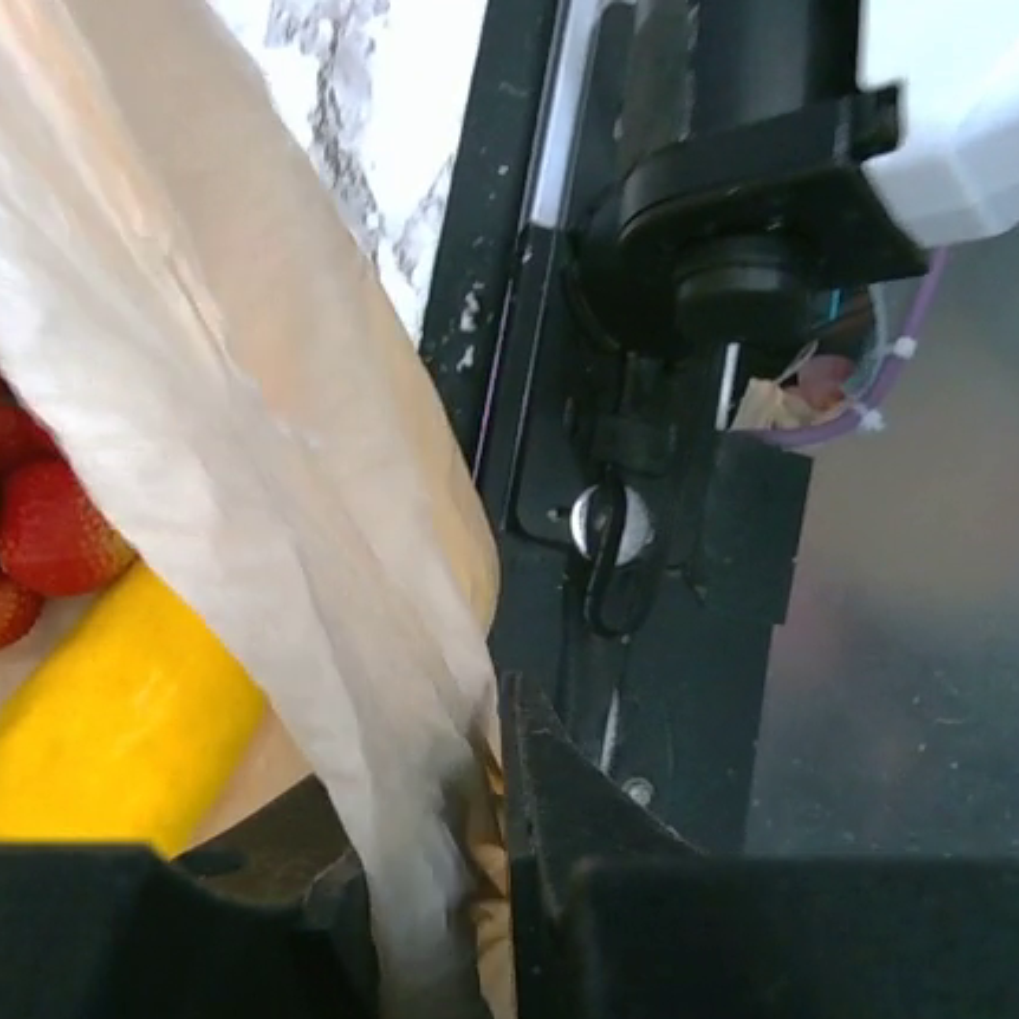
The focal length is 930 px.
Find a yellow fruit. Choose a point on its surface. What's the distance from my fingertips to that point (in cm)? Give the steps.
Where the fingertips would meet: pixel (474, 695), depth ≈ 14.9 cm
Yellow fruit: pixel (117, 745), depth ≈ 23.3 cm
Forward = object depth - fingertip depth = 23.3 - 14.9 = 8.4 cm
Right of the fingertips ≈ -9.4 cm
Down from the fingertips ≈ 2.3 cm
Distance = √(forward² + right² + down²) = √(8.4² + (-9.4)² + 2.3²) = 12.8 cm
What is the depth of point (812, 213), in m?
0.203
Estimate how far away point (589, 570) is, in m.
0.325
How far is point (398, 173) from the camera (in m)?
0.314
